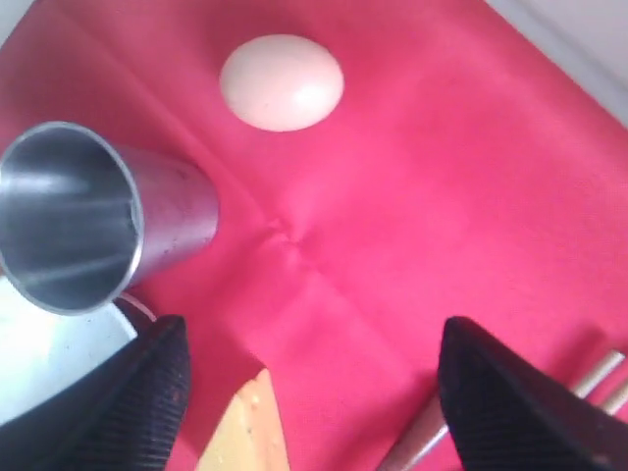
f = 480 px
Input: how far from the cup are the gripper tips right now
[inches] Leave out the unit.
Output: 7.3
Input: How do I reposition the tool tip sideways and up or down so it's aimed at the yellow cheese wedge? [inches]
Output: left by 1.2 and down by 4.2
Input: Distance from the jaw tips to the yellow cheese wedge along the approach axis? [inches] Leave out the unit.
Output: 3.0
